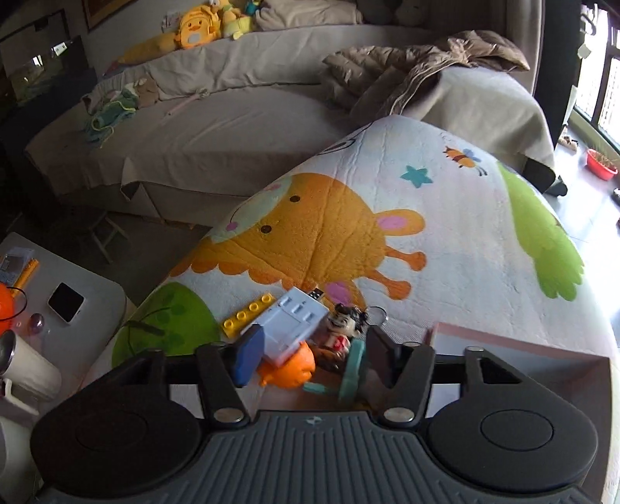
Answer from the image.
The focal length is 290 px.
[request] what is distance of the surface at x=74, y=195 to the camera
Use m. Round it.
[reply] 1.23
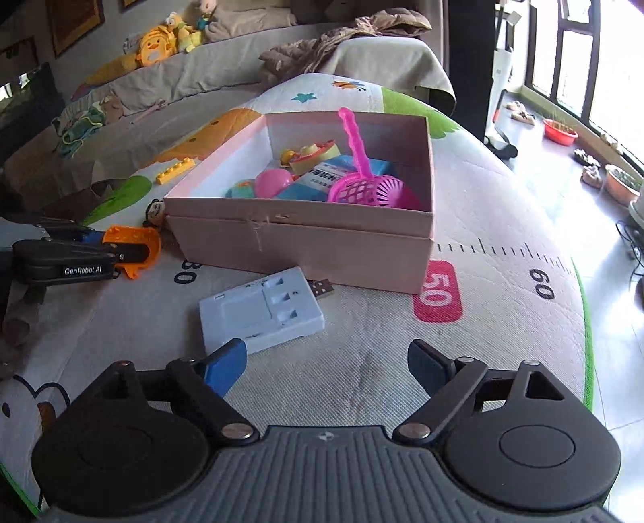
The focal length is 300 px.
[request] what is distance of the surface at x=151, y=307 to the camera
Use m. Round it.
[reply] 0.22
